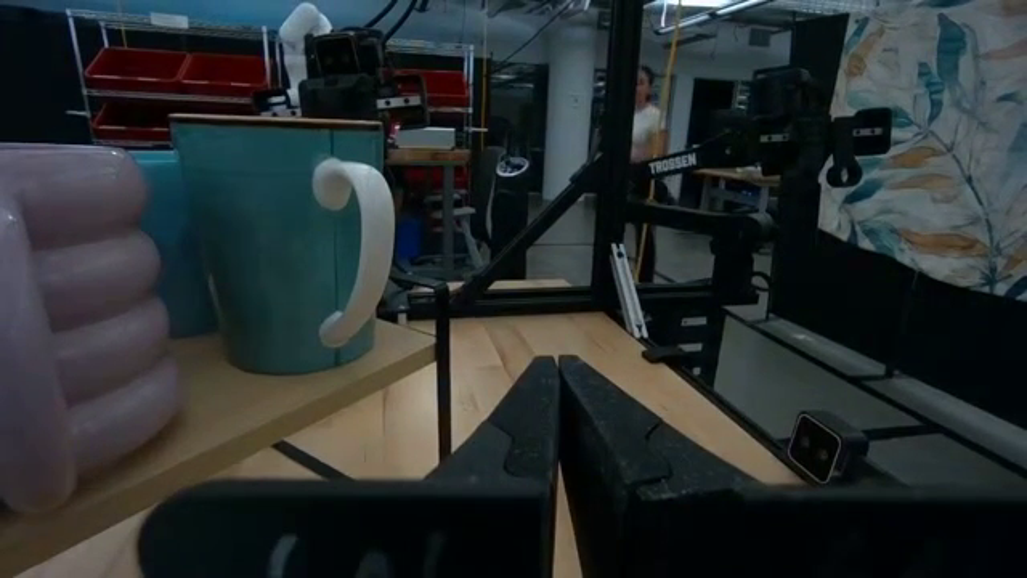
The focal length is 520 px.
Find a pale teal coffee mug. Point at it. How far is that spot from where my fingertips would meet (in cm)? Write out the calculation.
Where the fingertips would meet: at (565, 385), depth ≈ 11.0 cm
Pale teal coffee mug: at (286, 190), depth ≈ 21.7 cm
Ahead = object depth − fingertip depth = 21.7 − 11.0 = 10.7 cm
Right of the fingertips ≈ -10.7 cm
Down from the fingertips ≈ -6.3 cm
Straight-line distance = √(ahead² + right² + down²) = √(10.7² + (-10.7)² + (-6.3)²) = 16.4 cm
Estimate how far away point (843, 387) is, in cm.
255.0
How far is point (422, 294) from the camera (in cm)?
80.4
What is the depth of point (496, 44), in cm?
477.1
